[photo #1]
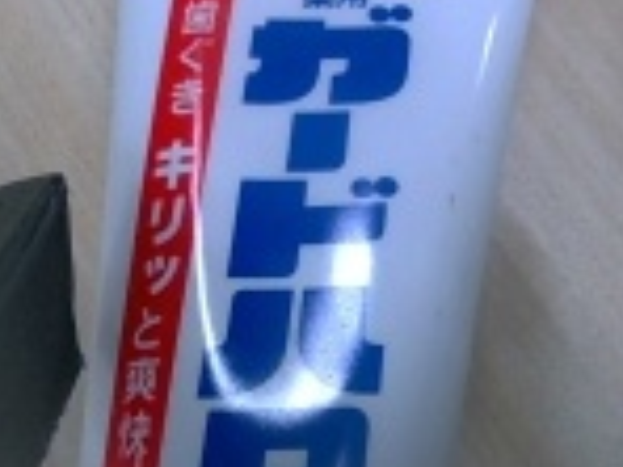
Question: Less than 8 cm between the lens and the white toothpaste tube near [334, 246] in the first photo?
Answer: no

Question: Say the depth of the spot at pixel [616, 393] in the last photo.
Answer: 13.5 cm

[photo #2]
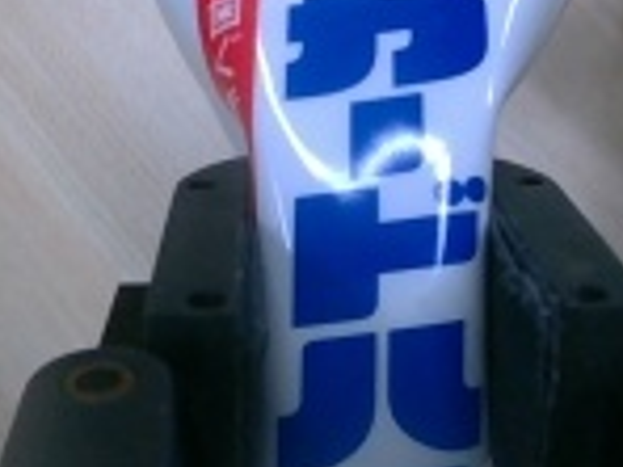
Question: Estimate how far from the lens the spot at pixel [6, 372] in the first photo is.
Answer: 7.6 cm

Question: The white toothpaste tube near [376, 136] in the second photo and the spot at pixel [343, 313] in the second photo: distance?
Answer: 1.7 cm

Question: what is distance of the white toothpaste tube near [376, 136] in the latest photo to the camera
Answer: 8.6 cm

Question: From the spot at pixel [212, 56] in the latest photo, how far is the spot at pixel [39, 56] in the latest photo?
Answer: 13.3 cm

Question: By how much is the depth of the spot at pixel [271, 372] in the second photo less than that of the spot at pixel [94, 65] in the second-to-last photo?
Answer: 4.6 cm

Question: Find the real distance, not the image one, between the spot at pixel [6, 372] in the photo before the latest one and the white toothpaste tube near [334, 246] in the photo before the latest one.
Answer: 4.3 cm

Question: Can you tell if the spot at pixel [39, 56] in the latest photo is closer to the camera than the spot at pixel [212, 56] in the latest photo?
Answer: no

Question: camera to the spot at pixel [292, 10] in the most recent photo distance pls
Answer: 8.6 cm

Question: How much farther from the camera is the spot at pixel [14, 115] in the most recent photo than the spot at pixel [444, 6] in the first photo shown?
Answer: 8.7 cm

